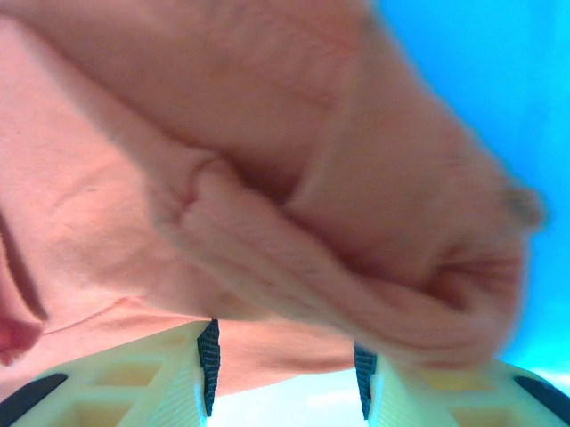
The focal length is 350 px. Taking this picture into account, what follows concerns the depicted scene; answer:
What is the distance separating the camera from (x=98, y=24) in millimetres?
80

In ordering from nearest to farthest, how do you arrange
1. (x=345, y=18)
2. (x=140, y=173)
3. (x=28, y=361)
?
1. (x=345, y=18)
2. (x=140, y=173)
3. (x=28, y=361)

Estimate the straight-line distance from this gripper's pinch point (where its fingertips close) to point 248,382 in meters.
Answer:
0.04

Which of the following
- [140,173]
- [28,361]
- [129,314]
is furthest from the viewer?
[28,361]

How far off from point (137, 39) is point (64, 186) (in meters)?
0.05

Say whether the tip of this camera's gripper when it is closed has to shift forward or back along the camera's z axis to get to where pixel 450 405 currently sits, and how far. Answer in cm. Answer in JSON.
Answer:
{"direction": "back", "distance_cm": 3.7}

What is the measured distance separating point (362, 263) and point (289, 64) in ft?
0.16

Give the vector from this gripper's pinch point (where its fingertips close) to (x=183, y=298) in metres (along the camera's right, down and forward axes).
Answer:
(-0.033, -0.007, 0.016)

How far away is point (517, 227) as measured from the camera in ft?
0.24

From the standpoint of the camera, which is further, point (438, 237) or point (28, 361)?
point (28, 361)

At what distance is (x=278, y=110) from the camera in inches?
3.09

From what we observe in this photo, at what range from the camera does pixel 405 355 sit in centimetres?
7.1

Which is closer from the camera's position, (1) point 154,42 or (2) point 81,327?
(1) point 154,42

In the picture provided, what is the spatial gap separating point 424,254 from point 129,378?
69 millimetres

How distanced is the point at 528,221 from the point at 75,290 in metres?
0.14

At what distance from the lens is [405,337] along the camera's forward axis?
0.250 feet

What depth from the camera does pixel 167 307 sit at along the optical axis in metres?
0.11

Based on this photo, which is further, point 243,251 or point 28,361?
point 28,361

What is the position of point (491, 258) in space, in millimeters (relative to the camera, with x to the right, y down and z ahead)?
(46, 10, 77)

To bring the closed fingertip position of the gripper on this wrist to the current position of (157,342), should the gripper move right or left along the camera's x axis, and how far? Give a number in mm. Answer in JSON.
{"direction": "left", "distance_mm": 29}

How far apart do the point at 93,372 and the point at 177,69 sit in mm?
66

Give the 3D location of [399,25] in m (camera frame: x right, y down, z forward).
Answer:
(0.022, -0.035, 0.065)

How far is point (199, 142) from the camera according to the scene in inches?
3.40

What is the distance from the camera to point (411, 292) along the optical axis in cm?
8.0

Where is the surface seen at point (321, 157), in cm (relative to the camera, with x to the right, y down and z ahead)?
(0.9, -1.2, 7.8)

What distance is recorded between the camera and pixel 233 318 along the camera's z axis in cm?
10.8
